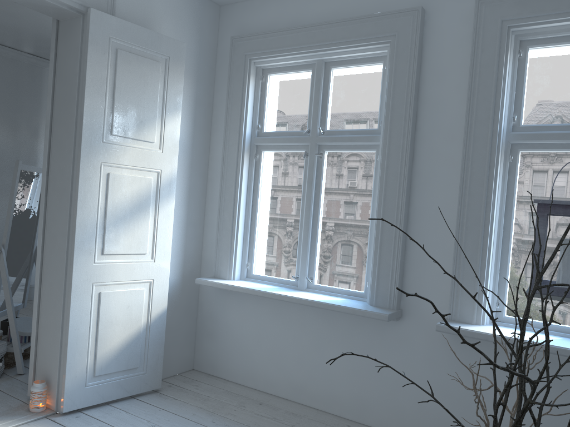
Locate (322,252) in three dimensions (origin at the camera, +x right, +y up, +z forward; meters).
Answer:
(0.25, -0.20, 3.35)

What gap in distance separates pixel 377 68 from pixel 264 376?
7.30 feet

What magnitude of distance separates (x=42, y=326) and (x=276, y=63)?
2308 millimetres

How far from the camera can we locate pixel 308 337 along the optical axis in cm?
330

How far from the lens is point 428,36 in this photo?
2905mm

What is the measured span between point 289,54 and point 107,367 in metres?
2.36

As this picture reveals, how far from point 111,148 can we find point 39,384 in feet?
4.71

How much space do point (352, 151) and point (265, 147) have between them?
68 centimetres

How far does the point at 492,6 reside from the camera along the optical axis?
266cm

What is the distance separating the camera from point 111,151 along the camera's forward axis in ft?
9.66

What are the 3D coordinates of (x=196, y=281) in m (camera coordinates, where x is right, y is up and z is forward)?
(-0.63, -0.42, 3.54)

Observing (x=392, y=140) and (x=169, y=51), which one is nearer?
(x=392, y=140)

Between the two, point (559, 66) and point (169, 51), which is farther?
point (169, 51)

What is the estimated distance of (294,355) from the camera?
3353 millimetres

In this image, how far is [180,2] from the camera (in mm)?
3438

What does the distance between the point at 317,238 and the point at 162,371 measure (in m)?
1.39

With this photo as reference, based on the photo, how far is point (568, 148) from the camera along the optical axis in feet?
8.38

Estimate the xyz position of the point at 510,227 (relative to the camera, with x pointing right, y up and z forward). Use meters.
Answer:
(1.23, -0.02, 2.70)

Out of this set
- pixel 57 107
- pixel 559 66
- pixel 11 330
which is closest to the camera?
pixel 559 66

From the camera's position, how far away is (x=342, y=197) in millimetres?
3272

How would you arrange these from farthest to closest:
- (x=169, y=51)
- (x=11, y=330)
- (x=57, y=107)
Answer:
(x=11, y=330) → (x=169, y=51) → (x=57, y=107)

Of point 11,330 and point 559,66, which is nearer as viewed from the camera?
point 559,66

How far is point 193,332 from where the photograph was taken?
12.5 feet
